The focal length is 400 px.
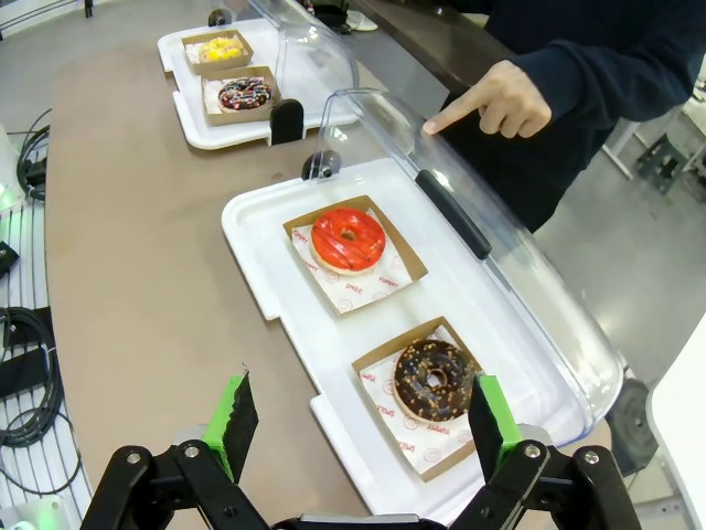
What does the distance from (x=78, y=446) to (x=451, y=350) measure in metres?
0.428

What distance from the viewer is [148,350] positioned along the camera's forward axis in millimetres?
403

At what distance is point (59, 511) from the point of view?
0.371m

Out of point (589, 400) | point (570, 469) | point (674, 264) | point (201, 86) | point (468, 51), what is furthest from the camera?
point (674, 264)

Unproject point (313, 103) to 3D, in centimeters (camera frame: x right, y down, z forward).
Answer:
(-6.6, -28.5, 62.0)

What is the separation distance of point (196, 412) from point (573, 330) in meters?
0.372

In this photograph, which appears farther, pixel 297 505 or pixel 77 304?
pixel 77 304

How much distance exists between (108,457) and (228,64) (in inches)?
27.75

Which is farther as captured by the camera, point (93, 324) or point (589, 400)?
point (93, 324)

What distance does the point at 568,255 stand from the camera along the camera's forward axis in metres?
1.941

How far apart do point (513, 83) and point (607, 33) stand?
0.288m

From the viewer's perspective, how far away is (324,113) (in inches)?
17.03

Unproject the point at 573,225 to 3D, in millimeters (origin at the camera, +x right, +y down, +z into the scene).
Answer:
(1291, -288, 2090)

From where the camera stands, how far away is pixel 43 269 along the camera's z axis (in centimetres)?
56.2

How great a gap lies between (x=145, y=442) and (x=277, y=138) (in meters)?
0.470

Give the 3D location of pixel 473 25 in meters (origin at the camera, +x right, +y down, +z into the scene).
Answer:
(0.209, -0.432, 0.577)

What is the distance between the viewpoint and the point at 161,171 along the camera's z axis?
0.540 m

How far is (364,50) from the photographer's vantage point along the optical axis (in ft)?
8.590

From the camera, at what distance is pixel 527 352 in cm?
48.6

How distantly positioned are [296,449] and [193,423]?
111 mm

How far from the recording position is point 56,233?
1.482 feet

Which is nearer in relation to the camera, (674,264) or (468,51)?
(468,51)

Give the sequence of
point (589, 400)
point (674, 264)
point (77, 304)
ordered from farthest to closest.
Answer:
1. point (674, 264)
2. point (77, 304)
3. point (589, 400)
